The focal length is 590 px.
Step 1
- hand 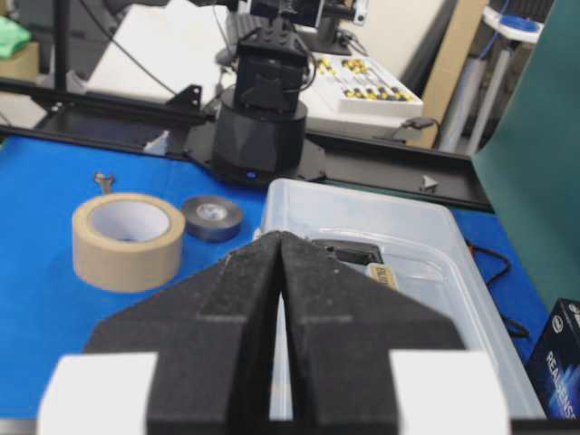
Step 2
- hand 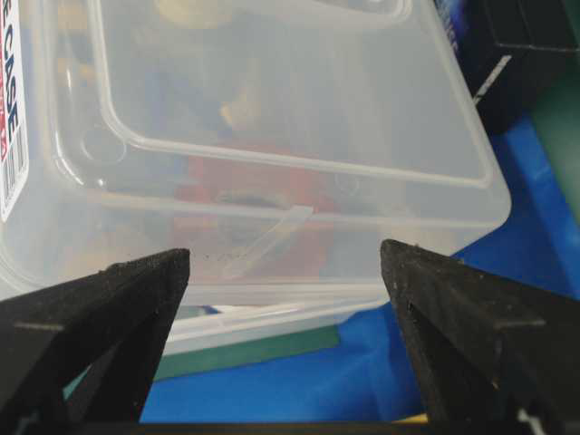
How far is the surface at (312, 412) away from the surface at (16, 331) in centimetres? 25.6
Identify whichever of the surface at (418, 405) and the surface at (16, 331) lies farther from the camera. surface at (418, 405)
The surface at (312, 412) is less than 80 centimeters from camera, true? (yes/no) Yes.
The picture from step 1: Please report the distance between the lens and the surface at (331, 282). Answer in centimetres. 10.8
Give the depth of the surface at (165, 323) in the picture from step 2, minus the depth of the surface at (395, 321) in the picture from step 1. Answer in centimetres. 4.9
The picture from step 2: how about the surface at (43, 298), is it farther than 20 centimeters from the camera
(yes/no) No.
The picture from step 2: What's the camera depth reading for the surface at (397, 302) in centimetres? 14.1
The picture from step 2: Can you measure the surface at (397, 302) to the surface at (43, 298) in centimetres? 8.0
